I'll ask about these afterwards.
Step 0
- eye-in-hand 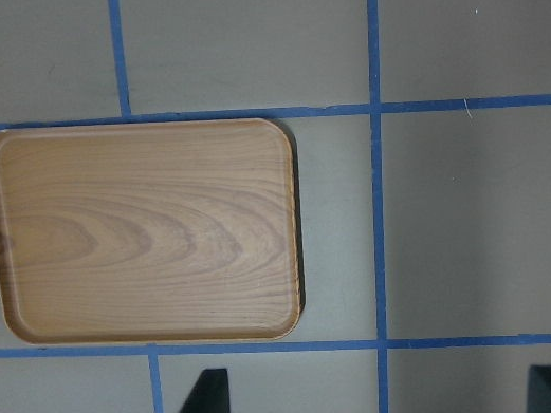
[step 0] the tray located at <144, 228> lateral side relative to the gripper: left
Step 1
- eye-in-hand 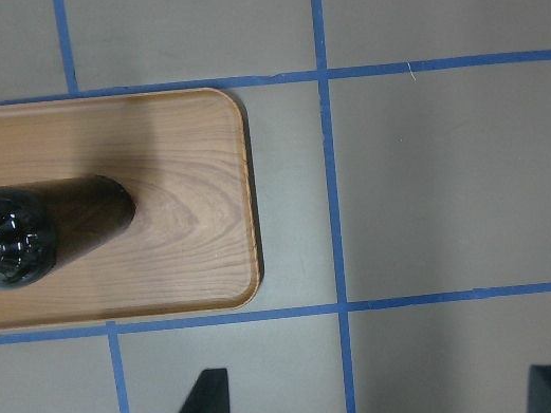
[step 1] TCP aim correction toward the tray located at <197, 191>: left by 0.156 meters, up by 0.031 meters
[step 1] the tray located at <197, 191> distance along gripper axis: 0.338 meters
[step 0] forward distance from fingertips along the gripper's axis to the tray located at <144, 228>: 0.337 meters
